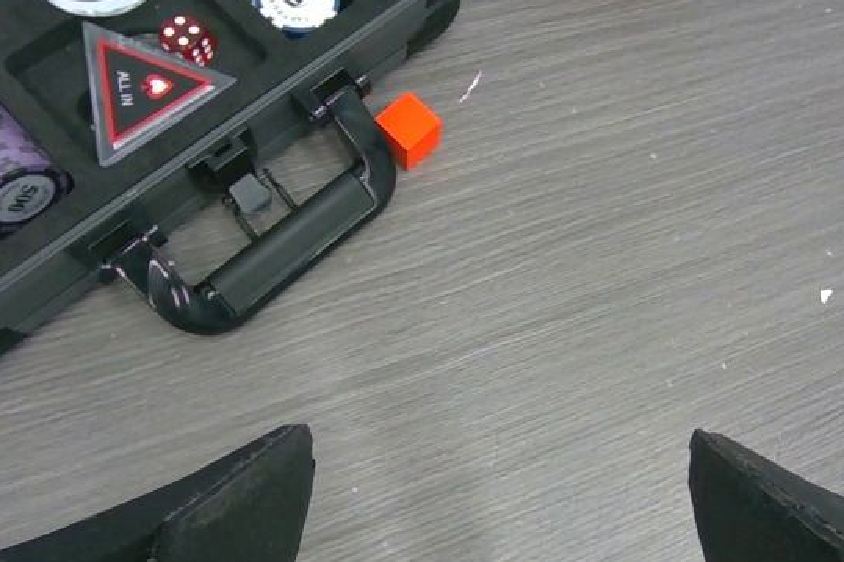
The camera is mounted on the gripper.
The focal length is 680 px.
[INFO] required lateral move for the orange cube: left
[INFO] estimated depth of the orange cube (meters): 0.352
